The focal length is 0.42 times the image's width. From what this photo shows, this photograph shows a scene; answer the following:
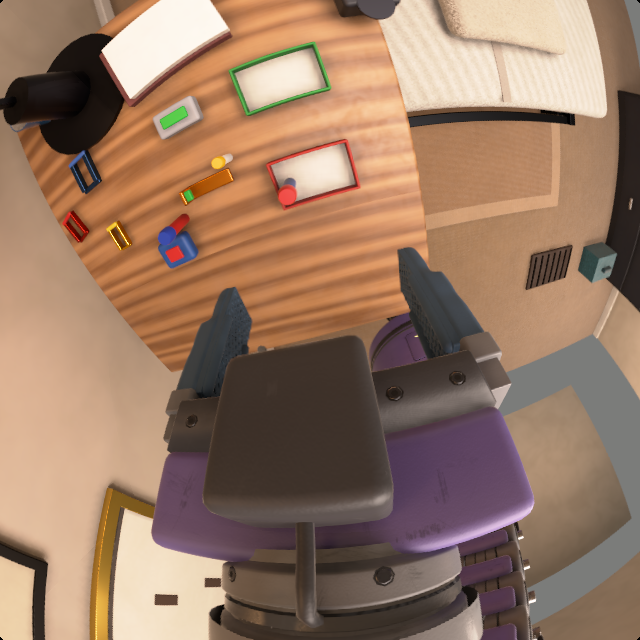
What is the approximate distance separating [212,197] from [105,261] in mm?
322

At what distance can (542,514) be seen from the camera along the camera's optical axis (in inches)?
82.66

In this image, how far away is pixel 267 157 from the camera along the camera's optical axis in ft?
1.31

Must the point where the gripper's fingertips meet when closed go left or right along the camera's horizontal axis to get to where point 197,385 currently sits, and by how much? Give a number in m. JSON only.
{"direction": "left", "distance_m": 0.049}

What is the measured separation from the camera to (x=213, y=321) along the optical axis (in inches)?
5.08

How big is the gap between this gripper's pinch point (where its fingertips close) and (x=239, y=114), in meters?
0.39

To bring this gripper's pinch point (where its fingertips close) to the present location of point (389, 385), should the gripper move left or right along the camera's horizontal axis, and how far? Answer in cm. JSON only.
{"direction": "right", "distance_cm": 1.9}

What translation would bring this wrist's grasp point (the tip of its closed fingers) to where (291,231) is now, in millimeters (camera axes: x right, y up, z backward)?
(-54, 149, -339)

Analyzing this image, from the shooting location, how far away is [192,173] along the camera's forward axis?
1.318 feet

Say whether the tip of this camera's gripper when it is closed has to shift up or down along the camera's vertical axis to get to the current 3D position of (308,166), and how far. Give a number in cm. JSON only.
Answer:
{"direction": "up", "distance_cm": 24.3}

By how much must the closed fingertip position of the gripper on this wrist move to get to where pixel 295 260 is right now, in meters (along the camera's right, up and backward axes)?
(-0.049, 0.101, -0.381)

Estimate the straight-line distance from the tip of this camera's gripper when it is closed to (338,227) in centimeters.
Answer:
37.6

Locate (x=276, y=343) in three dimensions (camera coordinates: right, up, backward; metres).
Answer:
(-0.111, -0.060, -0.687)

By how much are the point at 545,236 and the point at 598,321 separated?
211.4cm

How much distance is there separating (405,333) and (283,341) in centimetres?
31.9

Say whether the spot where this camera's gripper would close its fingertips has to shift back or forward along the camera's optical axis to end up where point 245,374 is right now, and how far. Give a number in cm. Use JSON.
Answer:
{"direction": "back", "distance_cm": 10.3}

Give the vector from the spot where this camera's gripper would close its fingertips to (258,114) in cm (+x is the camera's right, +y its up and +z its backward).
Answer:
(-10.1, 31.8, -19.2)

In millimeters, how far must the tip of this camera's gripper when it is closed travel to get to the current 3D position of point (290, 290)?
435

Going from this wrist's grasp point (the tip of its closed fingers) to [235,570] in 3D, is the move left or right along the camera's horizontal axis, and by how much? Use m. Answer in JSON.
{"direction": "left", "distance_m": 0.017}

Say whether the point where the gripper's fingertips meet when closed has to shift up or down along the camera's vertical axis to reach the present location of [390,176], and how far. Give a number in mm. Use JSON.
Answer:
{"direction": "up", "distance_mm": 240}
